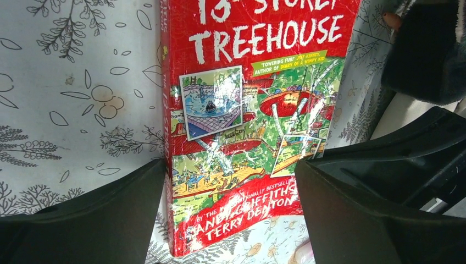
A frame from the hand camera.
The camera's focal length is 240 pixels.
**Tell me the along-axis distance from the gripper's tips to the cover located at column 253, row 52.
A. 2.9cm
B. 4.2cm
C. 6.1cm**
B

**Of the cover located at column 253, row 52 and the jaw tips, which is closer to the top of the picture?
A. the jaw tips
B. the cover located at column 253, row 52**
B

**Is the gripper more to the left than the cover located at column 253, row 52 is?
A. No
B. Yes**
B

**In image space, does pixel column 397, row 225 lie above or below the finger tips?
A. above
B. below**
B

